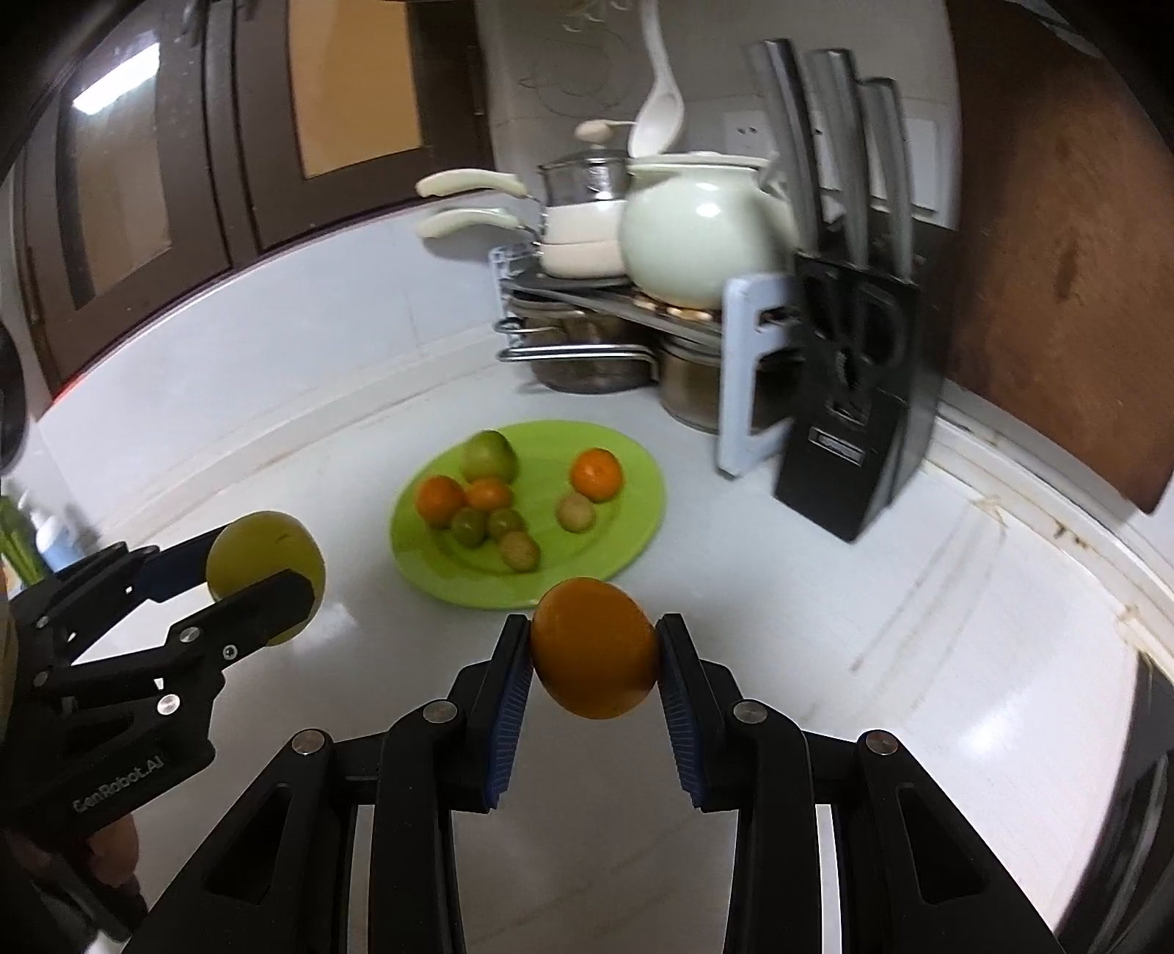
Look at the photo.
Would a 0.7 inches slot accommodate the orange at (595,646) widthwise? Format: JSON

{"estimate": false}

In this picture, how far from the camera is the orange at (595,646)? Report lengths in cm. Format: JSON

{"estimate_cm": 10.2}

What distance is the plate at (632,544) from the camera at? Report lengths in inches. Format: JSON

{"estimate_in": 11.9}

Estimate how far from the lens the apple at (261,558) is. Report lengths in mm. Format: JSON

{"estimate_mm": 122}

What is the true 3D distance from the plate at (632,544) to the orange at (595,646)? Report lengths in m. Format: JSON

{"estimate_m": 0.202}

